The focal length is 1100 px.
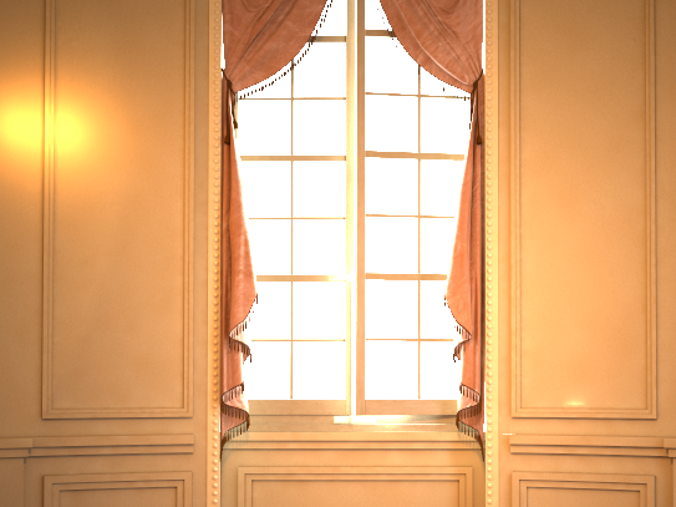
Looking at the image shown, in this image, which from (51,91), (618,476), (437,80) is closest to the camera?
(618,476)

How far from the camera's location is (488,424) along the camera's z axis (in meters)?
5.32

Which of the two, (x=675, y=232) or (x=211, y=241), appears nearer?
(x=675, y=232)

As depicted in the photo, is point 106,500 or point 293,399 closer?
point 106,500

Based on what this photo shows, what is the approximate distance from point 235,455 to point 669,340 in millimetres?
2249

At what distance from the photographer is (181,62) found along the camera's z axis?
5588 millimetres

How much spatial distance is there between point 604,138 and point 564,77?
37 centimetres

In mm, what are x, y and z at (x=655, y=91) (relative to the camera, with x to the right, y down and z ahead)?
(1493, -760, 5185)

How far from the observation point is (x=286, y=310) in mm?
5724

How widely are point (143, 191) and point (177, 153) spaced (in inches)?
9.8

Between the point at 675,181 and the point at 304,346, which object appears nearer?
the point at 675,181

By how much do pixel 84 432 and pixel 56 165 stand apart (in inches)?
50.1

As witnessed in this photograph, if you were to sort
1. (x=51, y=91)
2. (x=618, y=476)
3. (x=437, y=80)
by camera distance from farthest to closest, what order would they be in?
(x=437, y=80)
(x=51, y=91)
(x=618, y=476)

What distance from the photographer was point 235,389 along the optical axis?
537cm

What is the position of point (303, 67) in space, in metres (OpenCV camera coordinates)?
(-0.18, -0.96, 5.86)

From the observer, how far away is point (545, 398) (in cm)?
525

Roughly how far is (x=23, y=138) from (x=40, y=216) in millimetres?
365

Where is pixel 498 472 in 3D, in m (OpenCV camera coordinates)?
(0.78, 1.07, 5.28)

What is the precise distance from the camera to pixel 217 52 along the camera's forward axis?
18.4ft

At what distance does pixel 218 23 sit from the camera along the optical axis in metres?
5.64

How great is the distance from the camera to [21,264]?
526 cm

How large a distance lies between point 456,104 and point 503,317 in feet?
3.82

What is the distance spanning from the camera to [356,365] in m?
5.53
